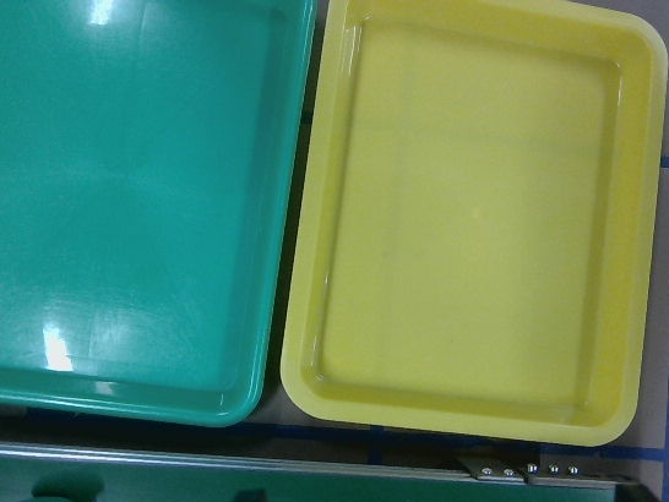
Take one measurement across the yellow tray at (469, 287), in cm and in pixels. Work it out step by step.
Real size: about 26.2 cm
Edges: (303, 196), (652, 231)
Apparent size = sqrt((652 - 303)^2 + (231 - 196)^2) = 351 px
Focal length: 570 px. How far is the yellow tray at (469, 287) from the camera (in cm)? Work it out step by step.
Distance = focal length * real size / apparent size = 570 * 26.2 / 351 = 42.5 cm
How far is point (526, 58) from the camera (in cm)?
45.5
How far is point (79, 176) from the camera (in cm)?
41.1
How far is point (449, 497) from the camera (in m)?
0.365
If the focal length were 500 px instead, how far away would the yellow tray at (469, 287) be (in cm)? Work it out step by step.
Distance = focal length * real size / apparent size = 500 * 26.2 / 351 = 37.3 cm
